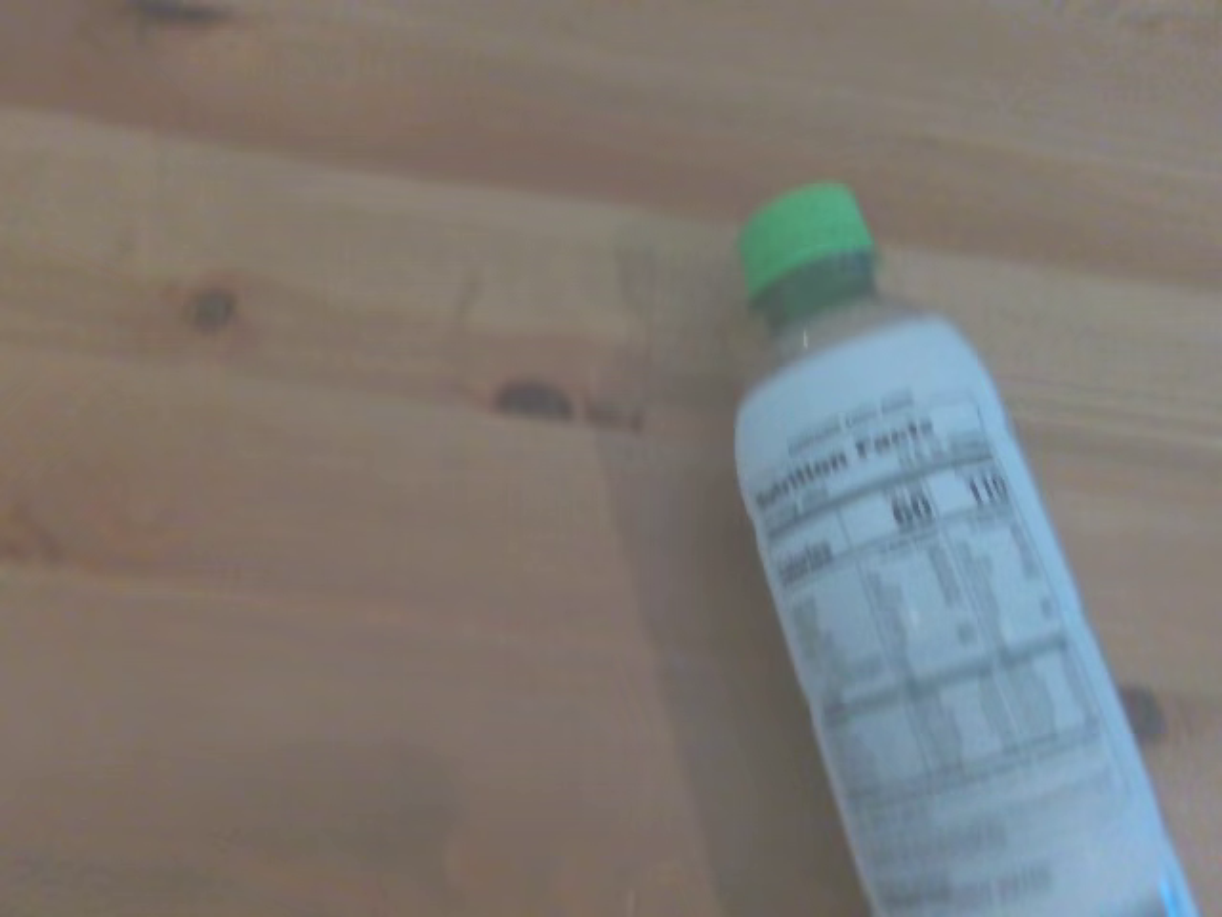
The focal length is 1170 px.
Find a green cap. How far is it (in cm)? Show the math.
Pixel: (816, 220)
Opposite edges: (741, 255), (858, 210)
Size in pixels = sqrt((858 - 741)**2 + (255 - 210)**2) = 125 px
Physical size ~ 2.8 cm
Distance from the camera = focal length * physical size / size in pixels = 1170 * 2.8 / 125 = 26.2 cm
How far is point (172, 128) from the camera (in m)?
0.298
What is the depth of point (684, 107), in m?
0.322
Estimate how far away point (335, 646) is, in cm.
26.6
